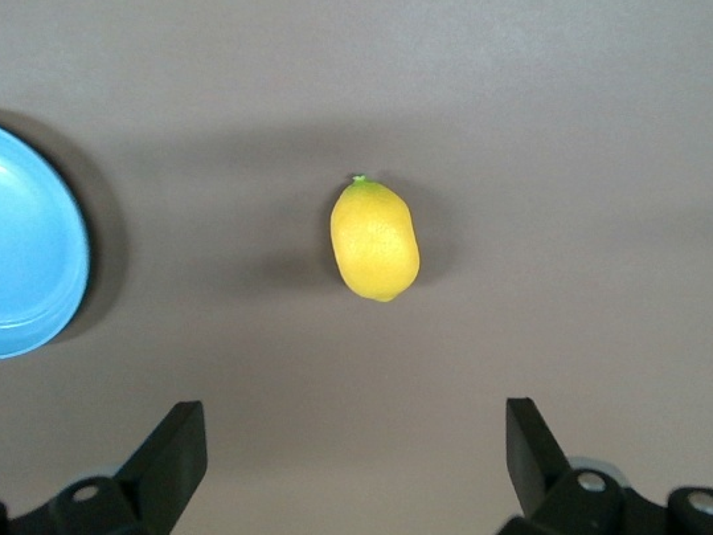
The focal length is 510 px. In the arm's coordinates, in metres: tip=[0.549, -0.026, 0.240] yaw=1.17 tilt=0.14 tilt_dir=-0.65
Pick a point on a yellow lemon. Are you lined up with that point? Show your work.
Yellow lemon: pixel (376, 240)
Where the gripper would land: (381, 239)
Gap right in the image: about -0.003 m
Gap up in the image: about -0.001 m
Image right, in the arm's axes = (cos(yaw), sin(yaw)) = (cos(1.17), sin(1.17)) = (0.390, 0.921)
Image up, in the arm's axes = (-sin(yaw), cos(yaw)) = (-0.921, 0.390)
Move = gap right * image right + gap up * image up = -0.003 * (0.390, 0.921) + (-0.001) * (-0.921, 0.390) = (0.000, -0.003) m
New position = tip + move = (0.549, -0.026) + (0.000, -0.003) = (0.549, -0.029) m
Length of the move = sqrt(0.000^2 + (-0.003)^2) = 0.003 m
Lined up (within 0.02 m)? 0.003 < 0.02, so yes
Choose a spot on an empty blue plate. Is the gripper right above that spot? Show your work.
Empty blue plate: pixel (19, 244)
Where the gripper would land: (381, 239)
Gap right in the image: about -0.287 m
Gap up in the image: about -0.018 m
Image right, in the arm's axes = (cos(yaw), sin(yaw)) = (cos(1.17), sin(1.17)) = (0.390, 0.921)
Image up, in the arm's axes = (-sin(yaw), cos(yaw)) = (-0.921, 0.390)
Move = gap right * image right + gap up * image up = -0.287 * (0.390, 0.921) + (-0.018) * (-0.921, 0.390) = (-0.095, -0.271) m
New position = tip + move = (0.549, -0.026) + (-0.095, -0.271) = (0.454, -0.297) m
Length of the move = sqrt((-0.095)^2 + (-0.271)^2) = 0.287 m
Lined up (within 0.02 m)? 0.287 >= 0.02, so no
